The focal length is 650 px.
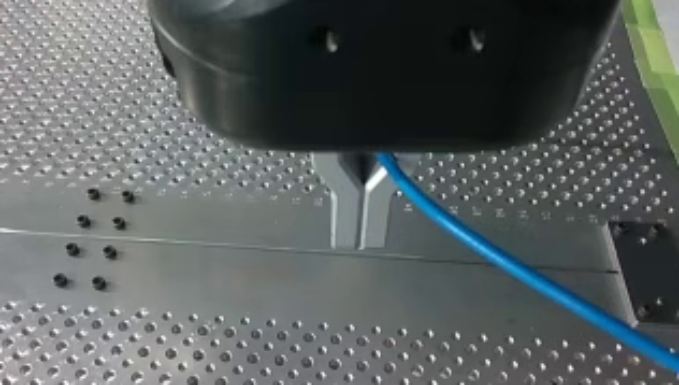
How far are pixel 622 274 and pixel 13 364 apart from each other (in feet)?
1.546

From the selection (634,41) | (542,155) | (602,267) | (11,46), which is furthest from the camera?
(634,41)

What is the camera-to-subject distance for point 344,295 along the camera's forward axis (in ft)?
1.687

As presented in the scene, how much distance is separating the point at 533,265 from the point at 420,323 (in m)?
0.114

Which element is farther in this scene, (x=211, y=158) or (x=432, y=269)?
(x=211, y=158)

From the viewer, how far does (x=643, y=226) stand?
1.880 feet

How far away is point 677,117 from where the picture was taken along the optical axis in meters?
0.675

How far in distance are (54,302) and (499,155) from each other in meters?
0.411

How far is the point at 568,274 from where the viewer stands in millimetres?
541

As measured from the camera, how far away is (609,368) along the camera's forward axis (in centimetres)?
48.9

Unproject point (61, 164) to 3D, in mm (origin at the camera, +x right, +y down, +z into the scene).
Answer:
(-254, -26, 588)

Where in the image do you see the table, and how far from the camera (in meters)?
(67,115), 0.632 meters

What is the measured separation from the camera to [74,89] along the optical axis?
0.658m

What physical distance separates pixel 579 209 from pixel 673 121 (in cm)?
17.1

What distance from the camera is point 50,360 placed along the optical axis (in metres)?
0.463

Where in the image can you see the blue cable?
[542, 284]

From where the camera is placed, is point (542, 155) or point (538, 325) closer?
point (538, 325)

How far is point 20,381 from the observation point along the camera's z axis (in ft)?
1.479

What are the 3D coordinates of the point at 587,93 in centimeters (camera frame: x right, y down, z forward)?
(25.7, -10.3, 69.3)
